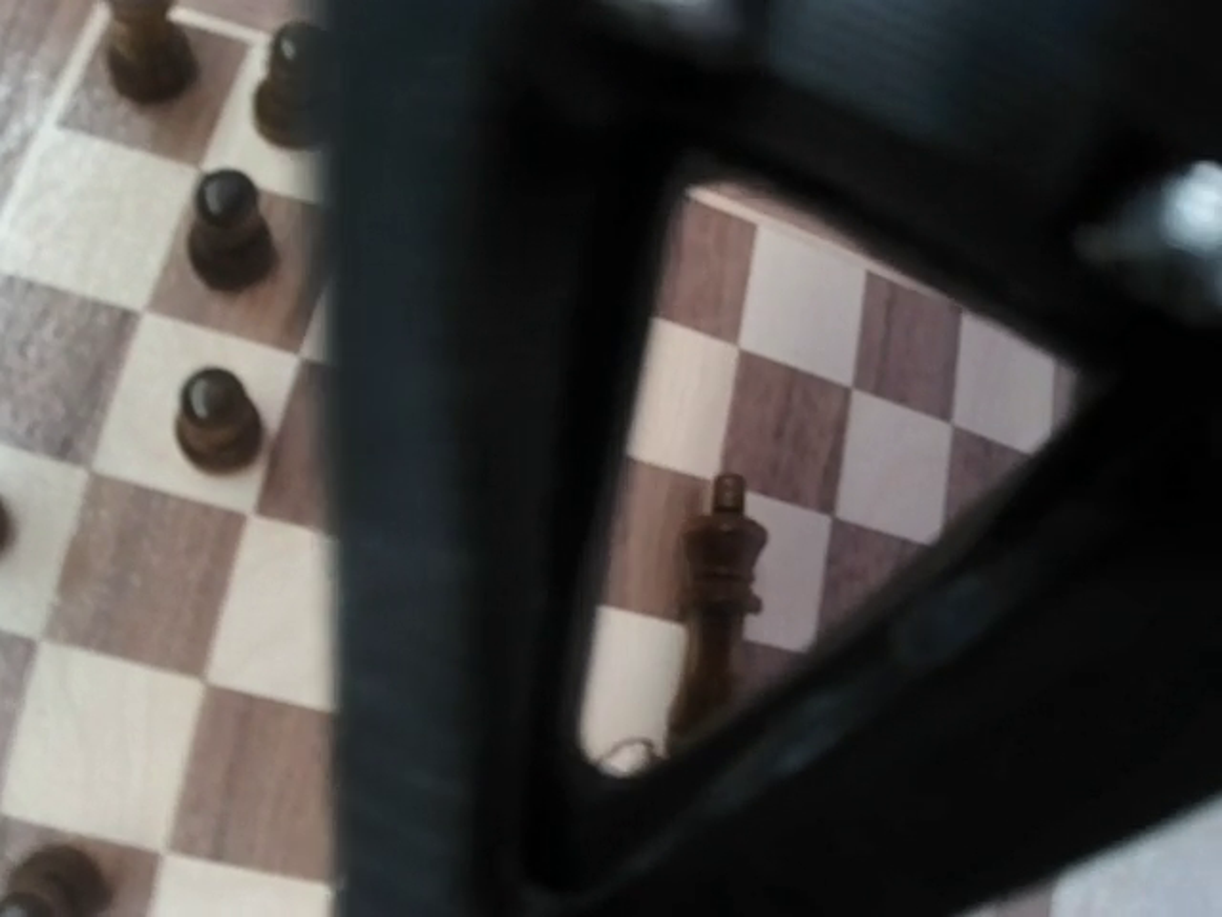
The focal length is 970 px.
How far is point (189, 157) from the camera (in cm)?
17.6
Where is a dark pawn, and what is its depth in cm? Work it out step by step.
Pixel: (231, 249)
Opposite edges: (191, 231), (268, 231)
Apparent size = 268 - 191 = 77 px
Real size ≈ 1.4 cm
Distance from the camera = focal length * real size / apparent size = 970 * 1.4 / 77 = 17.6 cm
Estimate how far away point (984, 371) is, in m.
0.235
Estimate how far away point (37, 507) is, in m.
0.156
